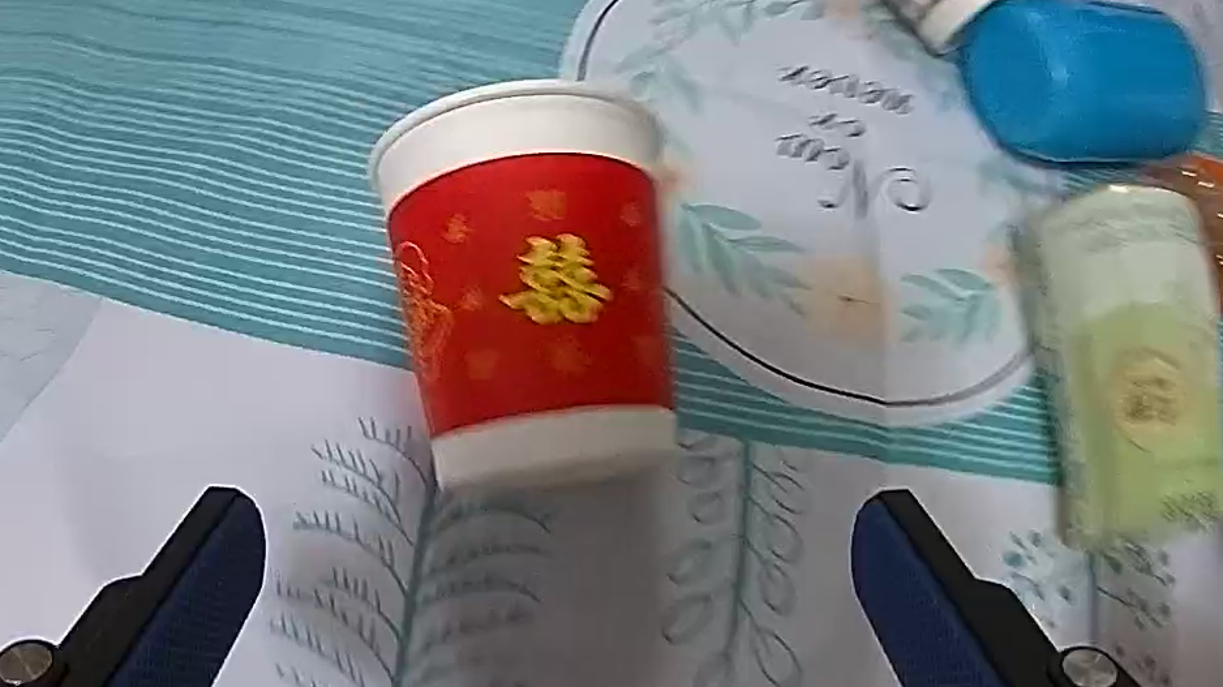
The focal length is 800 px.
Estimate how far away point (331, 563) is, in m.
0.178
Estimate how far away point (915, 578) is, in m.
0.090
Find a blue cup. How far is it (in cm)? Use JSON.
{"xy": [1063, 78], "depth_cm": 23.5}
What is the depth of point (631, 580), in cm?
18.7
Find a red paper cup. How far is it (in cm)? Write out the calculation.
Location: (513, 190)
Edge pixels: (510, 84), (536, 483)
Apparent span = √((536 − 510)² + (483 − 84)²) = 400 px
True span ≈ 8.0 cm
Distance from the camera = focal length × true span / apparent span = 800 × 8.0 / 400 = 16.0 cm
